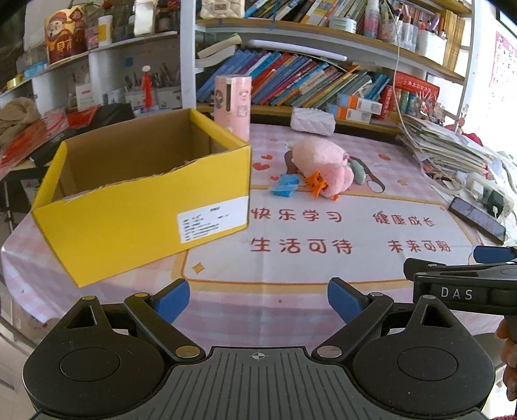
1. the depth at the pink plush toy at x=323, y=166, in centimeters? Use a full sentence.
Seen from the camera, the pink plush toy at x=323, y=166 lies at a depth of 37.1 cm.
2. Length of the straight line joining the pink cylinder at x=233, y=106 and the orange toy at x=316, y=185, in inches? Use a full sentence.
The estimated distance from the orange toy at x=316, y=185 to the pink cylinder at x=233, y=106 is 10.3 in.
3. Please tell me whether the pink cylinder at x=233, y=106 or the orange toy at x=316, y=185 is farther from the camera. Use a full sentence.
For the pink cylinder at x=233, y=106 versus the orange toy at x=316, y=185, the deeper object is the pink cylinder.
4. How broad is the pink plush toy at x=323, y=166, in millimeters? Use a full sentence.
The width across the pink plush toy at x=323, y=166 works out to 123 mm.
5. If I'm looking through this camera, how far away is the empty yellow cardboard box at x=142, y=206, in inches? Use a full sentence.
In camera coordinates, the empty yellow cardboard box at x=142, y=206 has a depth of 8.5 in.
